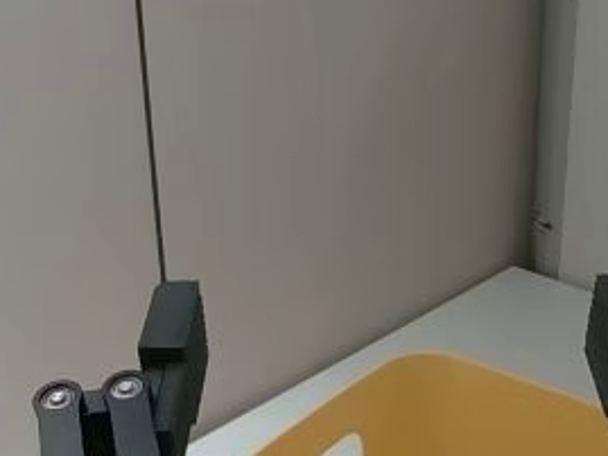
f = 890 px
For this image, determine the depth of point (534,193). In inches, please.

39.0 in

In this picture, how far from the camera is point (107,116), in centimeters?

57.1 cm

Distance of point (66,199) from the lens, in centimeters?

56.7 cm

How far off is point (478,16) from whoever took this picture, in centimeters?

80.8 cm

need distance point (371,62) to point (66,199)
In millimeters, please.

282 mm

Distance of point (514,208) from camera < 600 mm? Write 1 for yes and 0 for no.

0

